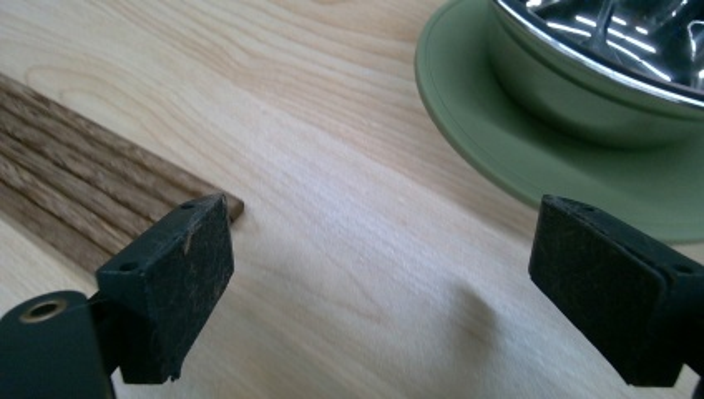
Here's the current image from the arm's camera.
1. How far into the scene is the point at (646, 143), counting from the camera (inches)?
5.3
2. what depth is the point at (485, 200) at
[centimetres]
13.2
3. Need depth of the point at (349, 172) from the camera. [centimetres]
13.4
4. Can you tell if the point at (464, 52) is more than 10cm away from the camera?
yes
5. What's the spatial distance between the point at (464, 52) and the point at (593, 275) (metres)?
0.128
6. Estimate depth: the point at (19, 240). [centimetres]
11.2
